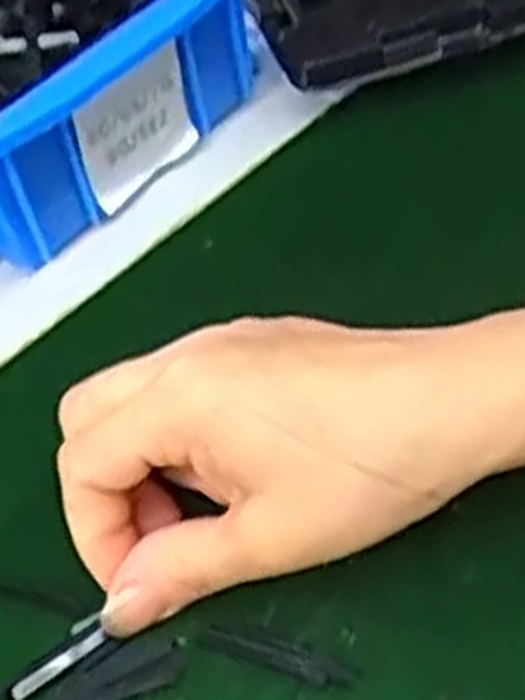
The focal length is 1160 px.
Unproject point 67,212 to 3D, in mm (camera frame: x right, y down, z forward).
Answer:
(-69, -48, 422)

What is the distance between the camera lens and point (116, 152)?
423 millimetres

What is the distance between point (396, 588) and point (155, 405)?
8.5 centimetres

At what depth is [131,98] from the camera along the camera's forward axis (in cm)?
41.7

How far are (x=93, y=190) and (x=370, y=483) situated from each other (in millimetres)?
183

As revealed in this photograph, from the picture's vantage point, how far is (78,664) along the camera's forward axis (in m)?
0.318

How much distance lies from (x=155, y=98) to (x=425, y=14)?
4.60 inches

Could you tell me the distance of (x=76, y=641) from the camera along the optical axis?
320 mm

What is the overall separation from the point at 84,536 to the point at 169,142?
0.585ft

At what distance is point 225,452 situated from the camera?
29.5 centimetres

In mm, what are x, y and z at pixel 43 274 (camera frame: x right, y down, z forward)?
(-78, -26, 421)

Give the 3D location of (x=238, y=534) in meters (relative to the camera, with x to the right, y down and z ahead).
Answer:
(-0.006, 0.048, 0.299)

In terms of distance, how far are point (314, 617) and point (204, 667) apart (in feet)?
0.107

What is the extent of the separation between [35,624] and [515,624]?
13.4 cm

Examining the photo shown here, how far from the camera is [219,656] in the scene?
12.32 inches

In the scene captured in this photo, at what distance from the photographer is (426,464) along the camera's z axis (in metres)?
0.290

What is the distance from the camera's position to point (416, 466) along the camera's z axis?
0.289m

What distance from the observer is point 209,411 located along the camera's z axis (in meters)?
0.292
